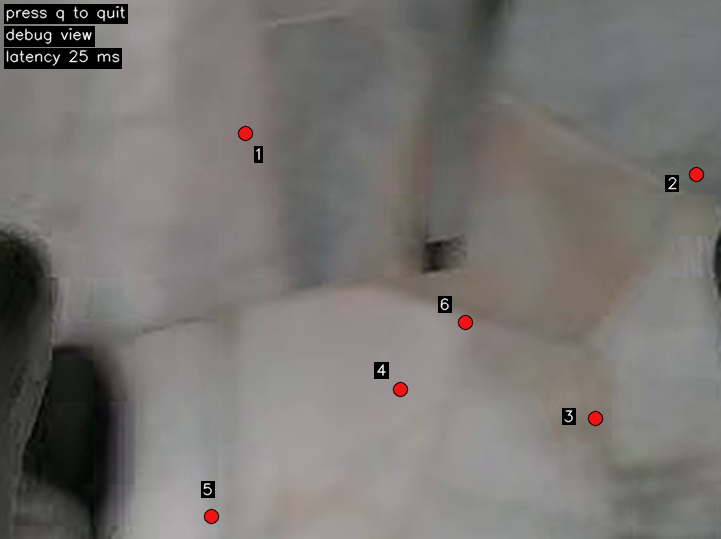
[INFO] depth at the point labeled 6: 26.2 inches
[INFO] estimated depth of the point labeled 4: 26.1 inches
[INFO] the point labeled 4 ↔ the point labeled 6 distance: 2.3 inches
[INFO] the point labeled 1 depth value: 25.0 inches
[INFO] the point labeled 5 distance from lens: 25.4 inches
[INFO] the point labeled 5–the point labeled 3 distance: 9.7 inches
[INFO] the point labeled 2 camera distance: 27.2 inches
